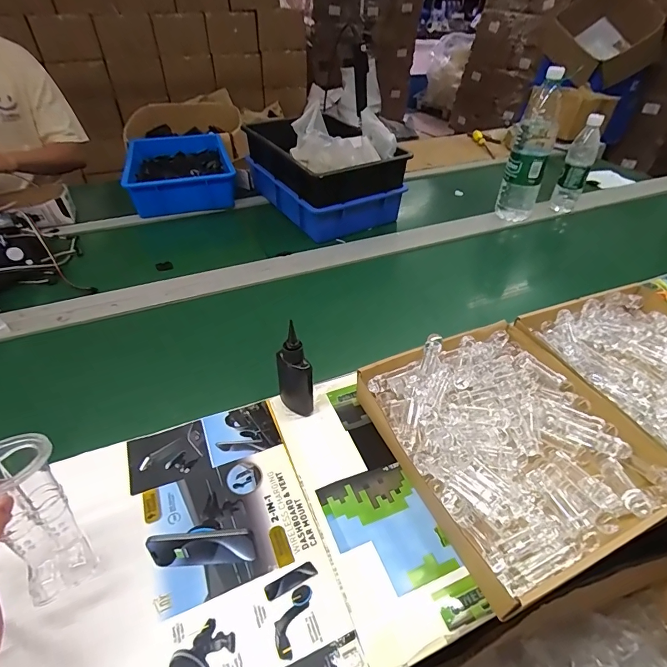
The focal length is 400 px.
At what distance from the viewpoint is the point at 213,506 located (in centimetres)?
45.5

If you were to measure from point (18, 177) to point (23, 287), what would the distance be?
558 millimetres

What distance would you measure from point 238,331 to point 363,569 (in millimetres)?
603

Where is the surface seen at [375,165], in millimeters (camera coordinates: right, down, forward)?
(93, -374, 893)

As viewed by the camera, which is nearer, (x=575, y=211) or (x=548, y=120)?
(x=548, y=120)

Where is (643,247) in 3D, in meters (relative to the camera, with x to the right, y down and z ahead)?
(0.978, -0.272, 1.266)

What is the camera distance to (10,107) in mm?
1204

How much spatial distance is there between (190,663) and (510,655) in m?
0.548

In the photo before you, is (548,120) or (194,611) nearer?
(194,611)

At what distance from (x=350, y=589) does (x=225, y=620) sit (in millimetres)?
120

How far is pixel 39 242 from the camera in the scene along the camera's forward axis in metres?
0.863

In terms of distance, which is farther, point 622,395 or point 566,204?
point 566,204

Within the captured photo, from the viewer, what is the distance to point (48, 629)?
0.364 metres

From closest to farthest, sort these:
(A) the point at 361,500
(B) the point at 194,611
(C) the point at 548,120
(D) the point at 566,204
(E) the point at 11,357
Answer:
(B) the point at 194,611
(A) the point at 361,500
(E) the point at 11,357
(C) the point at 548,120
(D) the point at 566,204

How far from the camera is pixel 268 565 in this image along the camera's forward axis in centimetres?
40.9

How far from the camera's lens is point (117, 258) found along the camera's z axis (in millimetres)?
1055

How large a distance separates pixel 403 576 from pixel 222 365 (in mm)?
636

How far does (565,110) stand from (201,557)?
160.5cm

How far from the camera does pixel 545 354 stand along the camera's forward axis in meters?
0.593

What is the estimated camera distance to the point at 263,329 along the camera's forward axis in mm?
932

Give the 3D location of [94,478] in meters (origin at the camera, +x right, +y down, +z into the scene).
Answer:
(-0.282, 0.172, 0.474)

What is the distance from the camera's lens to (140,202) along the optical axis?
1007 millimetres

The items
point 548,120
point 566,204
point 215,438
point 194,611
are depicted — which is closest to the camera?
point 194,611
